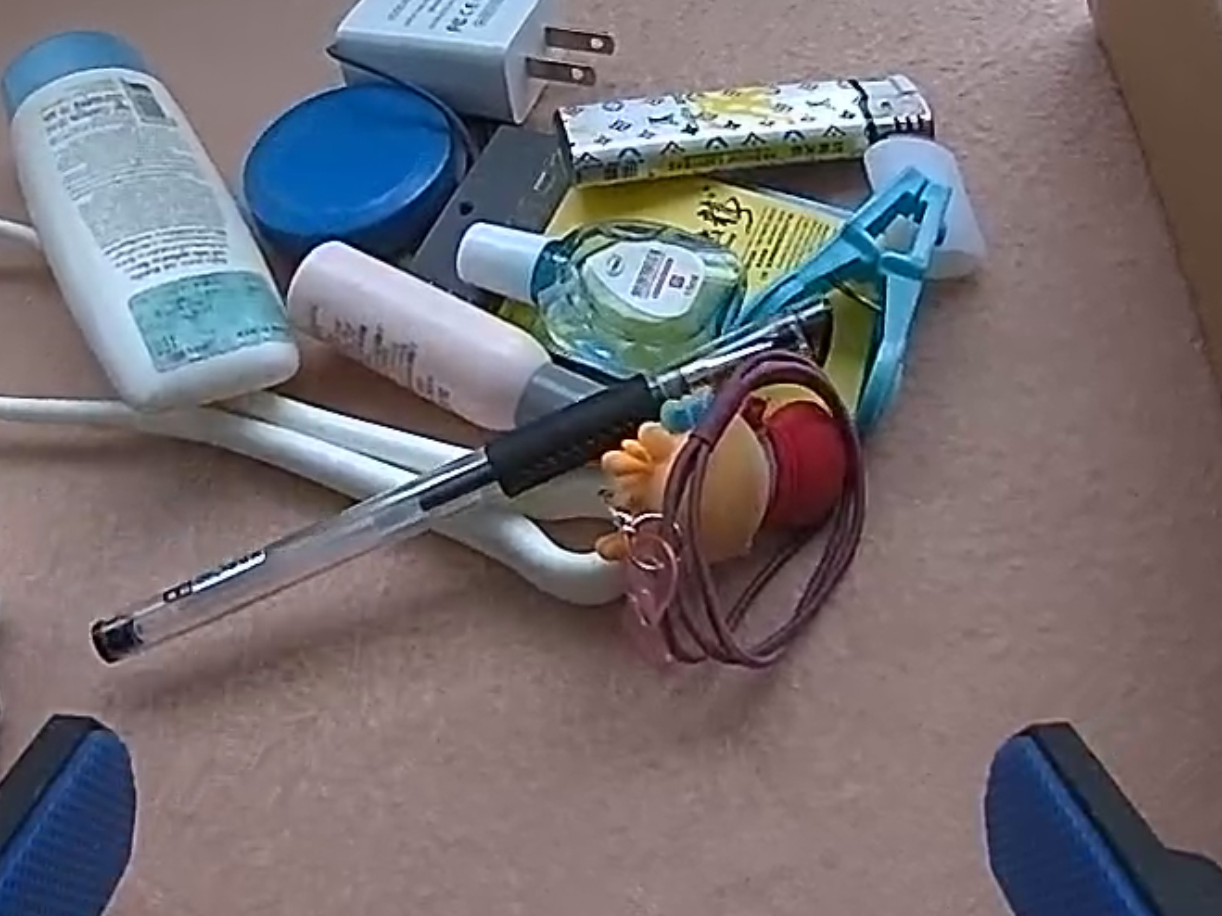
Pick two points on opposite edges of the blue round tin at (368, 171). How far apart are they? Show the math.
Real size ≈ 5.3 cm
Edge pixels: (252, 223), (466, 129)
Size in the image = sqrt((466 - 252)^2 + (223 - 129)^2) = 234 px
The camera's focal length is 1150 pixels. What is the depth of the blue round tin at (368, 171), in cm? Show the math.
Depth = focal length * real size / size in the image = 1150 * 5.3 / 234 = 26.0 cm
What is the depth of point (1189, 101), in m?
0.19
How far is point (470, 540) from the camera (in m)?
0.21
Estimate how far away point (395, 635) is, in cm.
20.8
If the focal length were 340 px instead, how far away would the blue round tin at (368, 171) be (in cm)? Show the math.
Depth = focal length * real size / size in the image = 340 * 5.3 / 234 = 7.7 cm
